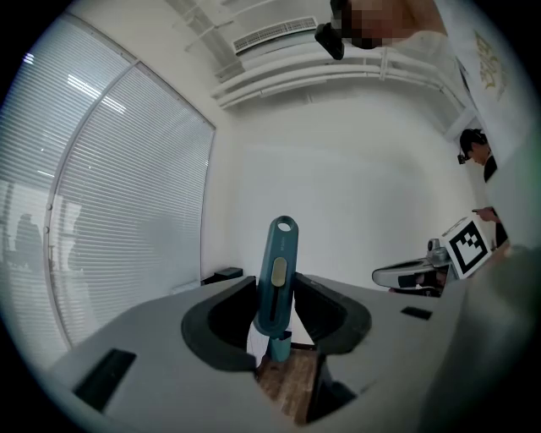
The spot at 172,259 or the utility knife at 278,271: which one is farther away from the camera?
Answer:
the spot at 172,259
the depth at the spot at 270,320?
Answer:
roughly 0.090 metres
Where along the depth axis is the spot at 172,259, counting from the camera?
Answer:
roughly 0.764 metres
